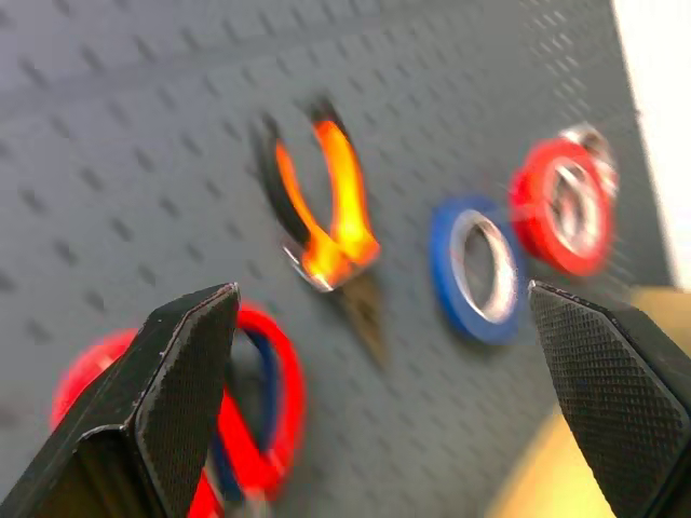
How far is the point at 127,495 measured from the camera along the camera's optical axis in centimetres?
6.0

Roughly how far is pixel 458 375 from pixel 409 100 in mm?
209

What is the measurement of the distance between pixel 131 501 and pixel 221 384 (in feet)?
0.10

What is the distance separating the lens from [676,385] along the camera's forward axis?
0.06 metres

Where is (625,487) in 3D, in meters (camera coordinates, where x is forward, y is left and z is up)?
(0.071, -0.048, -0.038)

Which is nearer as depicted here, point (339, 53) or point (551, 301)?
point (551, 301)

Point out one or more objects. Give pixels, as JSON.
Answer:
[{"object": "pliers", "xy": [348, 203]}, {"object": "red tape", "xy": [560, 204]}]

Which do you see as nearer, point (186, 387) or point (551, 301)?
point (186, 387)

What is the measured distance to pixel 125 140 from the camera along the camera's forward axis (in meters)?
0.21

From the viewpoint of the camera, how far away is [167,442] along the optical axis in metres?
0.07

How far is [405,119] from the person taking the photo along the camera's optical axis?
1.035 feet

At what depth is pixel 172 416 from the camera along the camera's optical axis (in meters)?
0.07

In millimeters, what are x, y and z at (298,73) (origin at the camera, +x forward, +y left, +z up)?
(265, 28, 119)

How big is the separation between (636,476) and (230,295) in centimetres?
8.4

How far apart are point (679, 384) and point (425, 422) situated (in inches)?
10.05

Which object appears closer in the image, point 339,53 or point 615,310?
point 615,310

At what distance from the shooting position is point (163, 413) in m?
0.06

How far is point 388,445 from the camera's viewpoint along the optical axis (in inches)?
10.99
